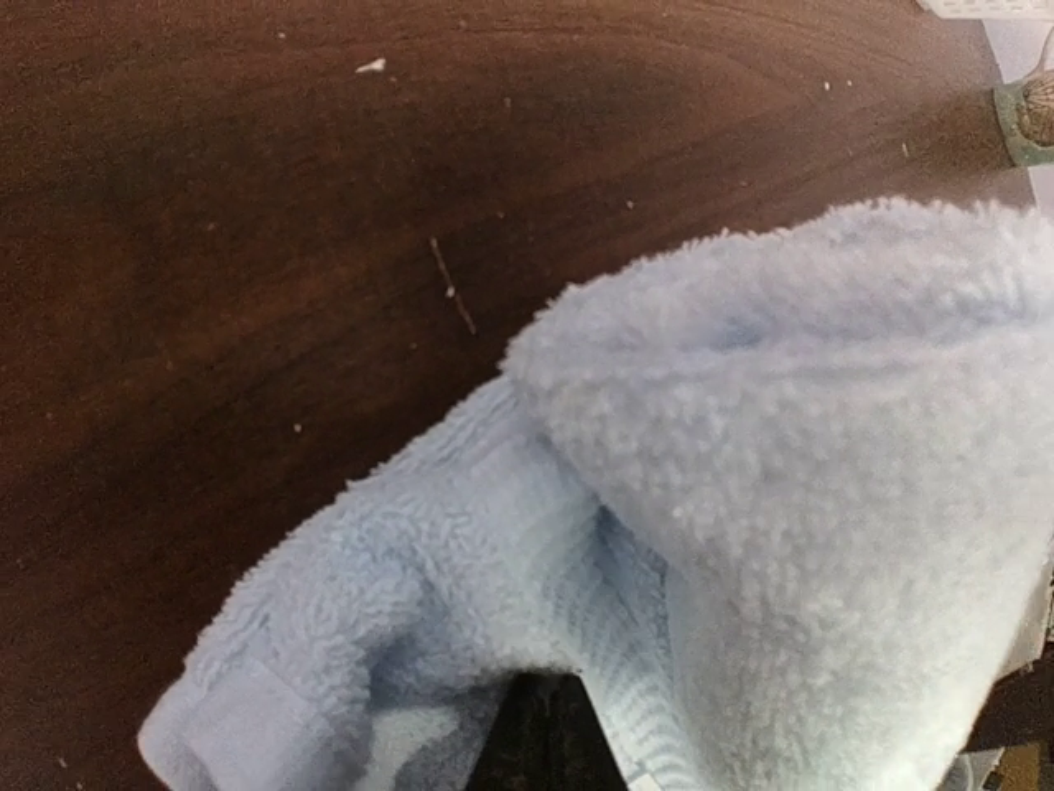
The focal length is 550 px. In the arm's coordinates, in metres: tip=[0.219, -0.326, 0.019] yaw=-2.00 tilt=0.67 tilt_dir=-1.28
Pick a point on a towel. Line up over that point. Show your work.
Towel: pixel (745, 490)
Going straight down, the gripper lands at: (514, 672)
Error right in the picture: about -0.006 m (measured parallel to the ground, though from here the point appears right of the landing spot)
Error up in the picture: about 0.046 m
Picture right, in the arm's axes = (cos(yaw), sin(yaw)) = (cos(-2.00), sin(-2.00)) = (-0.416, -0.909)
Picture up, in the arm's axes = (-sin(yaw), cos(yaw)) = (0.909, -0.416)
Move = error right * picture right + error up * picture up = -0.006 * (-0.416, -0.909) + 0.046 * (0.909, -0.416) = (0.044, -0.014) m
Goal = tip + move = (0.219, -0.326) + (0.044, -0.014) = (0.263, -0.340) m
Distance to move = sqrt(0.044^2 + (-0.014)^2) = 0.046 m
Lined up already (within 0.02 m)? 0.046 >= 0.02, so no
